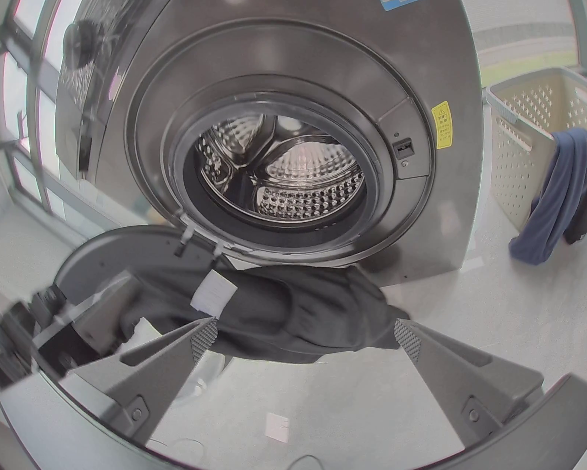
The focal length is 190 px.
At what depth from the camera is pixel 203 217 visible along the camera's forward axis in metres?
0.33

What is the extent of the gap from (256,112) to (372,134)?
4.77 inches

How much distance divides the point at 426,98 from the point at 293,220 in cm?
35.6

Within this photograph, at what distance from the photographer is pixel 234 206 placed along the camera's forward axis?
41.4 cm

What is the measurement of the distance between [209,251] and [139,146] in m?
0.24

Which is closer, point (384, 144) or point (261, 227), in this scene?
point (384, 144)

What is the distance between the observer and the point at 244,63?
5.02 inches

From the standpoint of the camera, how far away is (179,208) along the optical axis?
0.32m

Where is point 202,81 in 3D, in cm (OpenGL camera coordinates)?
(-8.9, 14.6, -14.1)

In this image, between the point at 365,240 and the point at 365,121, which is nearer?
the point at 365,121

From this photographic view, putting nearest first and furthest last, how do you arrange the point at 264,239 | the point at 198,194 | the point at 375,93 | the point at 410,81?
the point at 410,81
the point at 375,93
the point at 198,194
the point at 264,239

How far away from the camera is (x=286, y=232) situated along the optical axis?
0.44 metres

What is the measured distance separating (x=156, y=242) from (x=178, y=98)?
0.25 meters

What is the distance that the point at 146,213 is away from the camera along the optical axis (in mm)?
337

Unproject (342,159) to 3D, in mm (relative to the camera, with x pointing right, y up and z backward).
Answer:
(144, 220, -529)

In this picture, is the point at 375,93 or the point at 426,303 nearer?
the point at 375,93

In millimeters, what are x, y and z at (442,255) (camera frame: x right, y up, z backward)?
(336, -51, -364)

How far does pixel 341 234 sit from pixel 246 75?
0.29m

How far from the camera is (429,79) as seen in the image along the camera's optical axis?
11.1cm

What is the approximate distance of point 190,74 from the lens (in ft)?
0.44

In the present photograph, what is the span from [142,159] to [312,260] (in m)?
0.38

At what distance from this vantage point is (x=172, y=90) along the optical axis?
5.75 inches

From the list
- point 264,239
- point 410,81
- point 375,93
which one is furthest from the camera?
point 264,239
